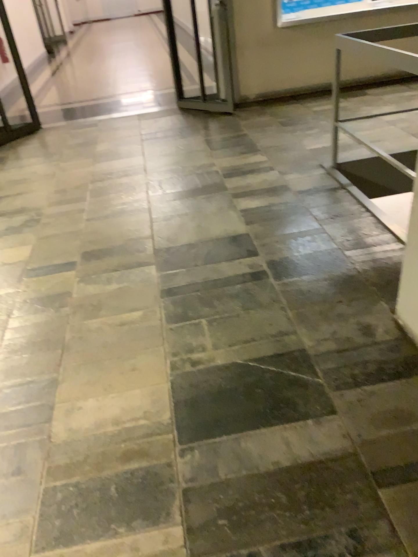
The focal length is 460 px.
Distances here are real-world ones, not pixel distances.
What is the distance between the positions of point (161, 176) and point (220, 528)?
2.88m

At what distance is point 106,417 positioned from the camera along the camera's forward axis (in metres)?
1.74

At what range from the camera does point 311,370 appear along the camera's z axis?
1.82m

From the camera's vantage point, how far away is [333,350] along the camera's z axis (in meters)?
1.89

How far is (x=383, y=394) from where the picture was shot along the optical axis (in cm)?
168

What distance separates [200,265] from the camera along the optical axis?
101 inches

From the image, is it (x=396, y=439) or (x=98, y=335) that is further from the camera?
(x=98, y=335)

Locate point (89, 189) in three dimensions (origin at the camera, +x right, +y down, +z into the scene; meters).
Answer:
(-0.95, -0.66, 3.69)

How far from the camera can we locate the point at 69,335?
2.18m

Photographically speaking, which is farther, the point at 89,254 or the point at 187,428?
the point at 89,254

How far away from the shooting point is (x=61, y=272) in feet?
8.80

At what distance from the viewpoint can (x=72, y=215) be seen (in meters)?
3.32

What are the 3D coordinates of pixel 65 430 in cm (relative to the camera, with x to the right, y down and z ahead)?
(-53, 59, 171)

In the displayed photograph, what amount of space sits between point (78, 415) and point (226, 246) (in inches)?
51.9

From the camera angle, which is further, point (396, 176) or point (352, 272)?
point (396, 176)

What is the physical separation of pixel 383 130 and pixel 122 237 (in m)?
2.68

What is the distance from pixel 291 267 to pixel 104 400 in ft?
3.87

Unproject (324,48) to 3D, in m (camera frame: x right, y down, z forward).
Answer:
(1.24, -2.40, 4.93)

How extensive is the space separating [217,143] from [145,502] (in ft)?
11.4

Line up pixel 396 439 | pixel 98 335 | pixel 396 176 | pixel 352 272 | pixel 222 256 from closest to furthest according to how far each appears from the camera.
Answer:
pixel 396 439 → pixel 98 335 → pixel 352 272 → pixel 222 256 → pixel 396 176

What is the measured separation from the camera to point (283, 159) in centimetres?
381

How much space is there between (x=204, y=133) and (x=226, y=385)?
11.1 feet

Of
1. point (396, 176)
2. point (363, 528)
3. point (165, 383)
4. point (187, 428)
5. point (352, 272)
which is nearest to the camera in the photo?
point (363, 528)
